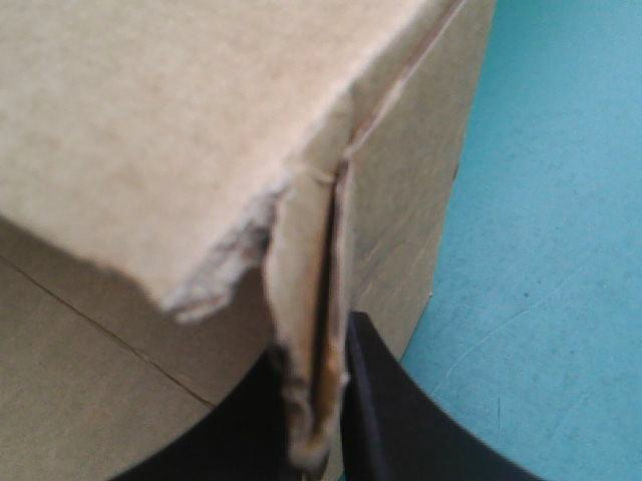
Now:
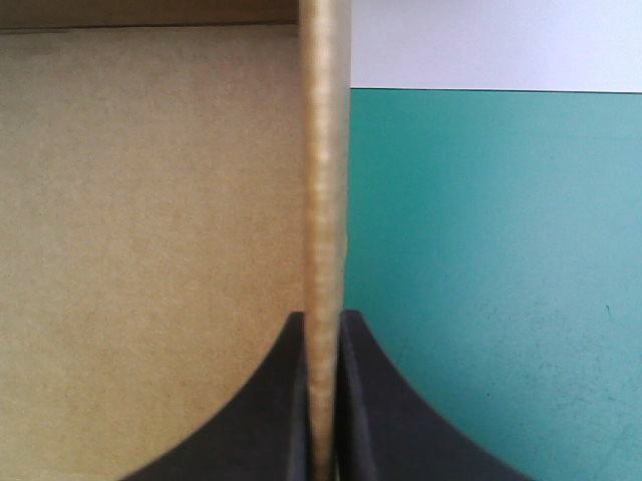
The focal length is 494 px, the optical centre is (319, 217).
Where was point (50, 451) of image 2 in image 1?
out of view
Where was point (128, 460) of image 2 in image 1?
out of view
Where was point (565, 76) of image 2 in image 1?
out of view
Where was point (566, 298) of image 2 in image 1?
out of view
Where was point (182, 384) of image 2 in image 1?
out of view
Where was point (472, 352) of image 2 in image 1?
[523, 227]
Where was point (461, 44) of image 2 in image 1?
out of view
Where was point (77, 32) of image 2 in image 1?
out of view
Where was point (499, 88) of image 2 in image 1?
out of view
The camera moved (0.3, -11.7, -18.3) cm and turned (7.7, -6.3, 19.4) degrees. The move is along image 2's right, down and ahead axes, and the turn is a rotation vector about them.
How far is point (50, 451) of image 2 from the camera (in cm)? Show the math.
In image 1: out of view, so can't triangulate
Depth by eye ≈ 19.8 cm
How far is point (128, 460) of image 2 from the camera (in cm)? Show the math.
In image 1: out of view, so can't triangulate
Depth by eye ≈ 19.4 cm
